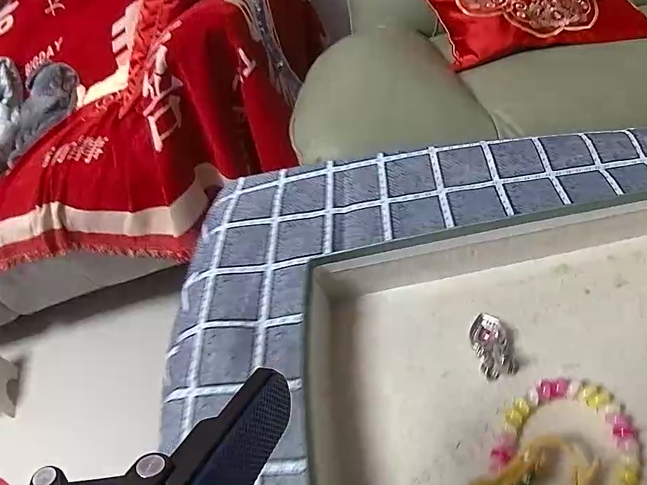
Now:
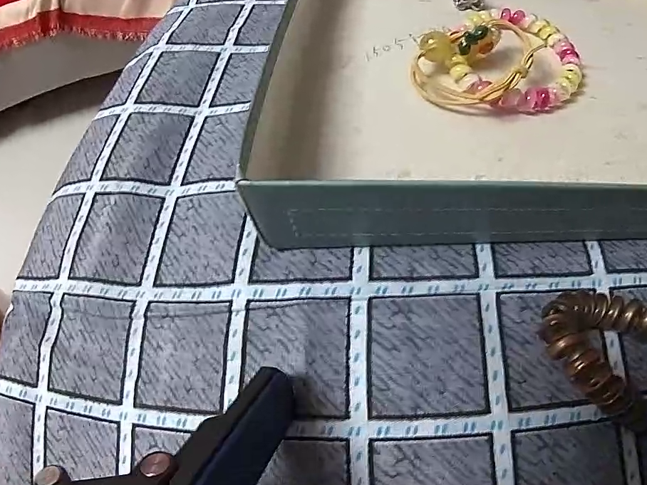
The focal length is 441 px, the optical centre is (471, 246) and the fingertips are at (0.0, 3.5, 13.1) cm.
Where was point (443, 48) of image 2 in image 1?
out of view
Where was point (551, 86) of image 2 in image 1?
out of view
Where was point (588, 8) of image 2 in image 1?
[626, 303]
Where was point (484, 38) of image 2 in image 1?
[535, 475]
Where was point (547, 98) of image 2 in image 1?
out of view
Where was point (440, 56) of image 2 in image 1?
out of view
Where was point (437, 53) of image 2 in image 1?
out of view
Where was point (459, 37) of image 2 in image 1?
[506, 476]
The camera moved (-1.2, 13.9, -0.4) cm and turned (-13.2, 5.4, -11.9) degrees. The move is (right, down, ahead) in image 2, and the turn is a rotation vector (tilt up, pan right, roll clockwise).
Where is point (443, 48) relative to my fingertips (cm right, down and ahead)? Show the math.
Same point in image 1: out of view, so can't triangulate
Depth by eye ≈ 16.6 cm
Right of the camera ≈ -1.2 cm
Down from the camera ≈ -8.0 cm
From the fingertips = (right, down, depth) − fingertips = (-1.2, -8.0, 16.6) − (0.0, 3.5, 13.1) = (-1.2, -11.5, 3.5) cm
Between the fingers? no
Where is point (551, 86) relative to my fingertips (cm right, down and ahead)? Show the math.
Same point in image 1: out of view, so can't triangulate
Depth by eye ≈ 17.7 cm
Right of the camera ≈ 3.4 cm
Down from the camera ≈ -6.8 cm
From the fingertips = (right, down, depth) − fingertips = (3.4, -6.8, 17.7) − (0.0, 3.5, 13.1) = (3.4, -10.3, 4.6) cm
Between the fingers? no
